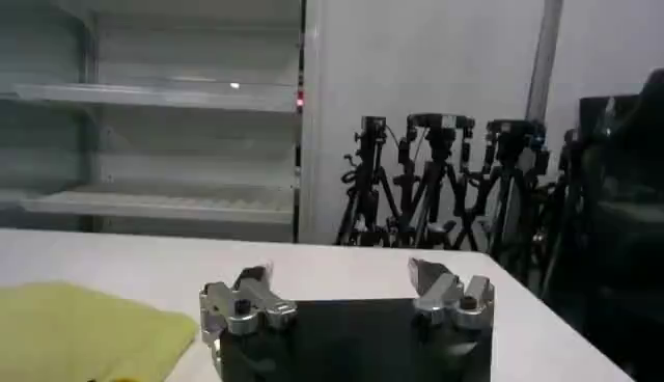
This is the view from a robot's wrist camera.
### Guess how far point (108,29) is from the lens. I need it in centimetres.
Close to 140.0 cm.

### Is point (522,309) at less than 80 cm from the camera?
Yes.

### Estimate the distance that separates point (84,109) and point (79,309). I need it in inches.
Best guess: 51.5 in.

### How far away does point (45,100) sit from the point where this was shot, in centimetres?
It's 110.3 cm away.

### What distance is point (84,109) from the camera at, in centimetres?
The depth is 139.5 cm.

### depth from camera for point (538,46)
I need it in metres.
1.605 m or so.

